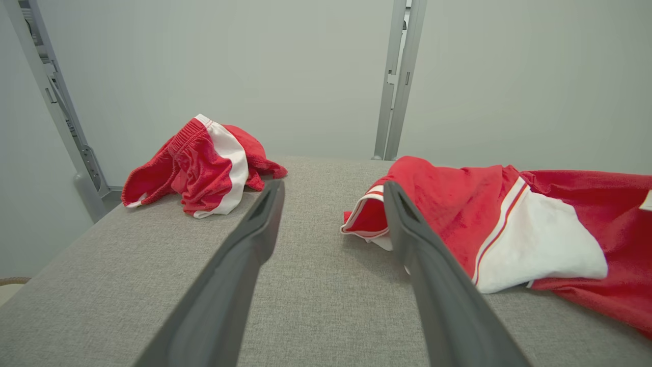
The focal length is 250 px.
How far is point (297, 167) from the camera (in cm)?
44.5
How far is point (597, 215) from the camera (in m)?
0.240
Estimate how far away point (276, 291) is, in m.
0.229
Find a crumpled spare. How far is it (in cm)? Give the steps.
Pixel: (204, 163)
Opposite edges: (166, 142), (227, 212)
Size in the image = √((227 − 166)² + (212 − 142)²) = 93 px
Physical size ≈ 10.9 cm
Depth = focal length × physical size ÷ size in the image = 250 × 10.9 ÷ 93 = 29.3 cm
